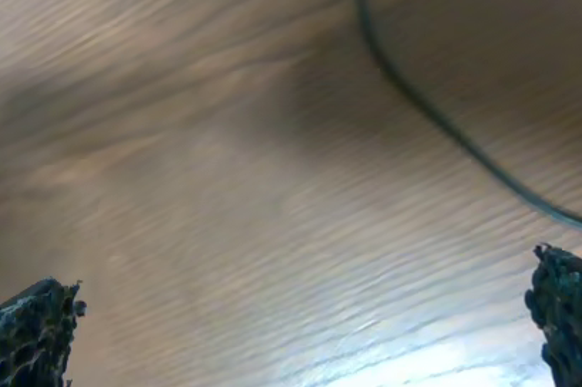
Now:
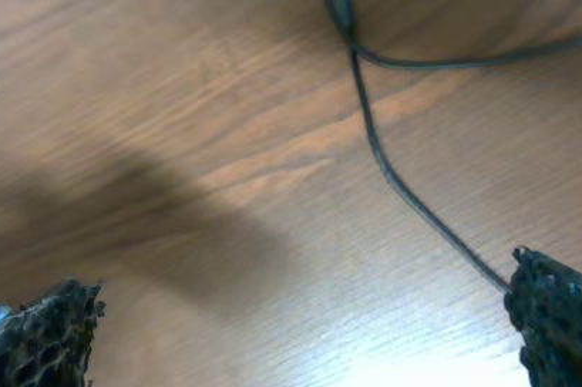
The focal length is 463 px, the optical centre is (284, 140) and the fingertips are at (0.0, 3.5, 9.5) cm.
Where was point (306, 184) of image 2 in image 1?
[288, 77]
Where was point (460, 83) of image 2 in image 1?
out of view
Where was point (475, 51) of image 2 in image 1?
out of view
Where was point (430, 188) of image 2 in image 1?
[430, 78]
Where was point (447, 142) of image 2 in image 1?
[451, 26]
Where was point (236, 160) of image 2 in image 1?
[212, 53]
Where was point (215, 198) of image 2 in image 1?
[187, 95]
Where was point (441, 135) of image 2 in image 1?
[444, 19]
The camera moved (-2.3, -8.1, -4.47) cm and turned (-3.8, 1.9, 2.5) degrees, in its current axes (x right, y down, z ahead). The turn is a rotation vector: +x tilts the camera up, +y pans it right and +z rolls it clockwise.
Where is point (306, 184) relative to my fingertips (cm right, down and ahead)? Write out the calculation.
Match in image 1: (288, 77)
Lens distortion: small
Corrected for the turn = (288, 77) rotated by (3.8, -1.9, -2.5) degrees = (269, 46)
Parallax in y = 46 − 184 = -138 px
Pixels from centre = 46 − 140 = -94 px
Depth = (focal length × move down − pixels from centre × move ahead) ÷ parallax = (463 × (-8.1) − (-94) × (-4.47)) ÷ (-138) = (-3750.3 − 420.18) ÷ (-138) = -4170.48 ÷ (-138) = 30.2 cm
Right of the camera = (x − centre x) × depth ÷ focal length = (306 − 284) × 30.2 ÷ 463 = 1.4 cm
Down from the camera = (y − centre y) × depth ÷ focal length = (184 − 140) × 30.2 ÷ 463 = 2.9 cm
From the fingertips = (right, down, depth) − fingertips = (1.4, 2.9, 30.2) − (0.0, 3.5, 9.5) = (1.4, -0.6, 20.7) cm
Between the fingers? no
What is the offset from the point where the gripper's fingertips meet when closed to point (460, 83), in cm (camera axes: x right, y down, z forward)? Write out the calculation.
Match in image 1: out of view, so can't triangulate
Estimated depth ≈ 28.6 cm
Right of the camera = (x − centre x) × depth ÷ focal length = (460 − 284) × 28.6 ÷ 463 = 10.9 cm
Down from the camera = (y − centre y) × depth ÷ focal length = (83 − 140) × 28.6 ÷ 463 = -3.5 cm
From the fingertips = (right, down, depth) − fingertips = (10.9, -3.5, 28.6) − (0.0, 3.5, 9.5) = (10.9, -7.0, 19.1) cm
Between the fingers? no
